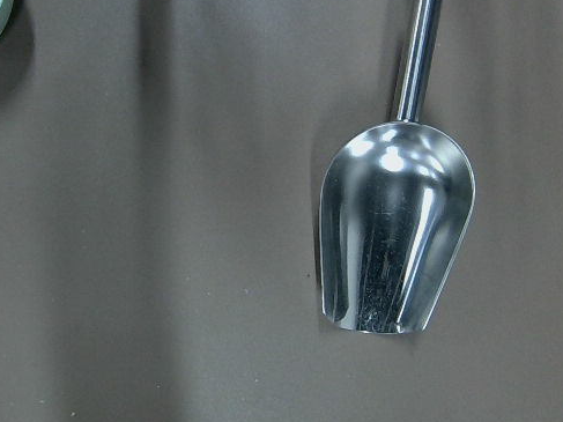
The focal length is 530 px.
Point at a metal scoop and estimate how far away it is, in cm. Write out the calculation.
Pixel: (398, 187)
Endpoints: (357, 136), (473, 183)
Span in pixels = √((473 - 357)² + (183 - 136)²) = 125 px
True span ≈ 7.7 cm
Depth = focal length × true span / span in pixels = 530 × 7.7 / 125 = 32.6 cm
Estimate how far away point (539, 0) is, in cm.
37.9
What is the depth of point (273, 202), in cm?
38.2
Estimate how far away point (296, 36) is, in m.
0.385
